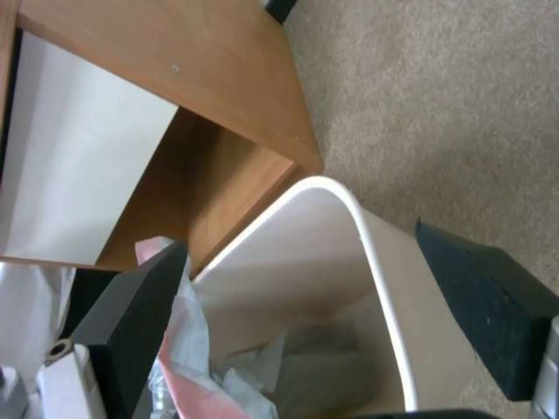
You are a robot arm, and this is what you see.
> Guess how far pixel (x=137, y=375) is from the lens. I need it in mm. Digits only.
83
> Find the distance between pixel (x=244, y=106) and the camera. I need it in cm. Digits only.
42.4
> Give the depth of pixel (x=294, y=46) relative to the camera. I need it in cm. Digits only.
63.0
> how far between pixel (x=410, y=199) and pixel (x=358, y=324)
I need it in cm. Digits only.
15.6
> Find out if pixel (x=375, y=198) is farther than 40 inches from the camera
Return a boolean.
False
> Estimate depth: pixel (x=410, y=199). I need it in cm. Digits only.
40.7
